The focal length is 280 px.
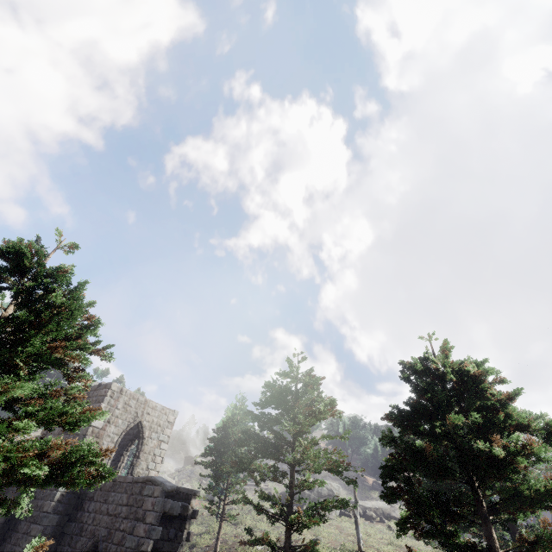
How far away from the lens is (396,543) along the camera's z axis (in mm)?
26500

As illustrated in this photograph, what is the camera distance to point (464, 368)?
31.7 feet

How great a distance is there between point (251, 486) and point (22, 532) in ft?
155

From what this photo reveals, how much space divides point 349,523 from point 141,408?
2926 cm

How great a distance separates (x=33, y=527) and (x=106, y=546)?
4.17m

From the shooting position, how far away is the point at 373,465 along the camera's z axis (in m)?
62.0

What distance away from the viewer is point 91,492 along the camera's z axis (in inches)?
551

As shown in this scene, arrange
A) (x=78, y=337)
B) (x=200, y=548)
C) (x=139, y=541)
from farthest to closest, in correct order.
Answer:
(x=200, y=548)
(x=139, y=541)
(x=78, y=337)

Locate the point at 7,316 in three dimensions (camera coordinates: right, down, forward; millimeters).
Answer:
(-5829, 870, 5988)

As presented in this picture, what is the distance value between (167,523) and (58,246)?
50.8ft

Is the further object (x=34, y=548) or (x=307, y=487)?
(x=307, y=487)

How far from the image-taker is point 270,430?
14.7 meters

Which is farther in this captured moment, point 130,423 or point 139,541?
point 130,423

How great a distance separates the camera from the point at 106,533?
12.2 metres

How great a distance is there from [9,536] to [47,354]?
1581cm

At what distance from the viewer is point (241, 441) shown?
582 inches

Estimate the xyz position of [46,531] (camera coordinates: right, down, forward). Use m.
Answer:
(-10.72, 11.93, 12.88)

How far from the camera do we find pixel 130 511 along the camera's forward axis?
12352 mm

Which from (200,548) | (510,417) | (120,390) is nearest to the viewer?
(510,417)

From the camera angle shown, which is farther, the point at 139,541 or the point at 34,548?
the point at 139,541

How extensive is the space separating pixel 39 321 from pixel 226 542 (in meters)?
23.9

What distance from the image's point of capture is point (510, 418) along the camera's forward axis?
303 inches

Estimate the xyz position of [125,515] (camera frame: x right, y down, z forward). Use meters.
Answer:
(-6.74, 10.72, 12.37)
